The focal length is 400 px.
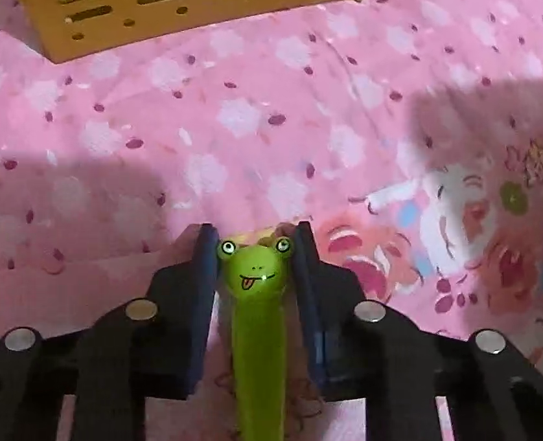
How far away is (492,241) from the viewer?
13.9 centimetres

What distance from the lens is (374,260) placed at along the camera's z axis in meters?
0.133

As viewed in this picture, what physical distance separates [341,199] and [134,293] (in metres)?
0.076

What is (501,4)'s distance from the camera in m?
0.176

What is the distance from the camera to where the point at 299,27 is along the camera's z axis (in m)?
0.157

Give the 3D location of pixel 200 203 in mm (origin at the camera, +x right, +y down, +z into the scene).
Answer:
(-24, -5, 132)

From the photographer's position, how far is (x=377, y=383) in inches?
2.77

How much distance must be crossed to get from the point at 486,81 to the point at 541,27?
0.076m

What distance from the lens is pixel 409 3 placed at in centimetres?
16.8

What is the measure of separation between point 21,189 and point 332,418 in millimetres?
133

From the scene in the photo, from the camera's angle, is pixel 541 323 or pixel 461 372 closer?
pixel 461 372

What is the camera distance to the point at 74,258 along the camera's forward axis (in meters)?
0.123

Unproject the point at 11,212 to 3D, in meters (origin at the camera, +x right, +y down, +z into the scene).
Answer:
(-0.094, 0.001, 0.124)

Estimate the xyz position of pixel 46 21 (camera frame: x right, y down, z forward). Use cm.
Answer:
(-8.7, -7.2, 12.1)

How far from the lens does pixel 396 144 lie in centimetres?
14.6

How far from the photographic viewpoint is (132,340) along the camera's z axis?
7.6cm

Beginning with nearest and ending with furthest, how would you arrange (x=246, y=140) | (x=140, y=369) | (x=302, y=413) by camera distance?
(x=140, y=369) → (x=302, y=413) → (x=246, y=140)

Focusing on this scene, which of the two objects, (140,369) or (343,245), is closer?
(140,369)

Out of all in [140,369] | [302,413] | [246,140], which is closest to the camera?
[140,369]

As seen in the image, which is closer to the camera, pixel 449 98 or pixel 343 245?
pixel 343 245

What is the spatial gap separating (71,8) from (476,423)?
0.569 feet

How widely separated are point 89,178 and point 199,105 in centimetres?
4.9

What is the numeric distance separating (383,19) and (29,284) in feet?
0.604
